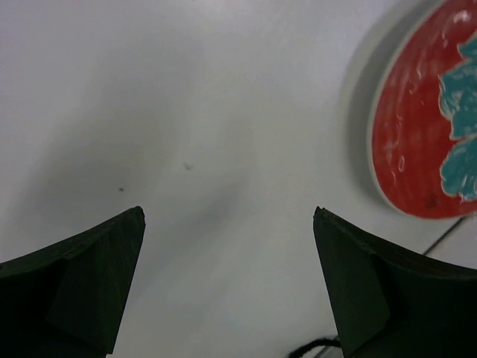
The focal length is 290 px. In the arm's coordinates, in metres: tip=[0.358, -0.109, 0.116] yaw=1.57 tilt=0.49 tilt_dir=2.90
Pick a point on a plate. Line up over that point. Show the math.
Plate: at (422, 121)
Where the gripper would land: (216, 153)
Offset right in the picture ≈ 0.185 m
Offset up in the picture ≈ 0.022 m
Picture right, in the arm's axes = (cos(yaw), sin(yaw)) = (cos(1.57), sin(1.57)) = (0.001, 1.000)
Picture up, in the arm's axes = (-sin(yaw), cos(yaw)) = (-1.000, 0.001)
Move = offset right * picture right + offset up * picture up = 0.185 * (0.001, 1.000) + 0.022 * (-1.000, 0.001) = (-0.022, 0.185) m
Goal = tip + move = (0.358, -0.109) + (-0.022, 0.185) = (0.336, 0.076) m
Distance to move = sqrt((-0.022)^2 + 0.185^2) = 0.186 m
Lined up before the move (within 0.02 m)? 0.186 >= 0.02, so no
